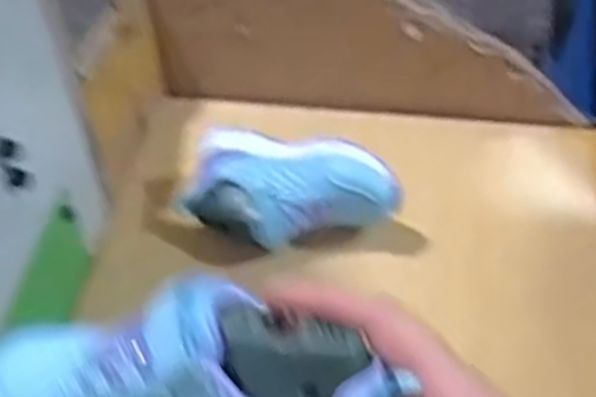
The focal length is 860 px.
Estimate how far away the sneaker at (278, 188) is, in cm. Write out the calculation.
Opposite edges: (188, 183), (400, 204)
Physical size across the line of sight ~ 17.0 cm
Size in the image = sqrt((400 - 188)**2 + (204 - 183)**2) = 213 px
Distance = focal length * physical size / size in the image = 860 * 17.0 / 213 = 68.6 cm
